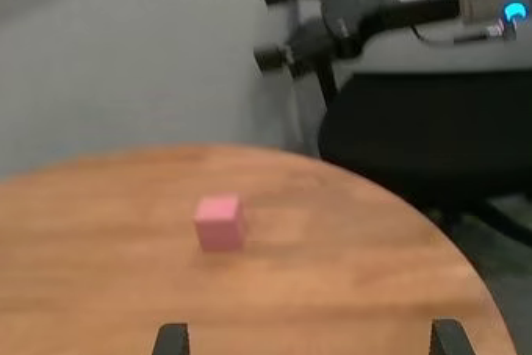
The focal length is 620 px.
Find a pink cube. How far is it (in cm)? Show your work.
Location: (218, 213)
Opposite edges: (216, 196), (222, 251)
Size in the image = sqrt((222 - 216)^2 + (251 - 196)^2) = 55 px
Real size: about 4.1 cm
Distance from the camera = focal length * real size / size in the image = 620 * 4.1 / 55 = 46.2 cm
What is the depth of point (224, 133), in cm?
122.6
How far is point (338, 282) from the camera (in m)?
0.414
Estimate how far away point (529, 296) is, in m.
1.395
